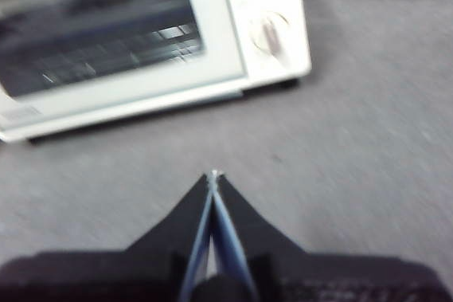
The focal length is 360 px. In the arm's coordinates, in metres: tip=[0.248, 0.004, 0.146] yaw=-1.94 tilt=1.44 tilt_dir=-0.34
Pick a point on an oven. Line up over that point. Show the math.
Oven: at (129, 33)
Spot straight below the gripper: below the image
Gap right in the image ≈ -0.085 m
Gap up in the image ≈ 0.238 m
Image right, in the arm's axes = (cos(yaw), sin(yaw)) = (cos(-1.94), sin(-1.94)) = (-0.361, -0.933)
Image up, in the arm's axes = (-sin(yaw), cos(yaw)) = (0.933, -0.361)
Move = gap right · image right + gap up · image up = -0.085 · (-0.361, -0.933) + 0.238 · (0.933, -0.361) = (0.253, -0.007) m
New position = tip + move = (0.248, 0.004) + (0.253, -0.007) = (0.501, -0.003) m
Distance to move = √(0.253² + (-0.007)²) = 0.253 m
Lined up before the move (within 0.02 m)? 0.253 ≥ 0.02, so no
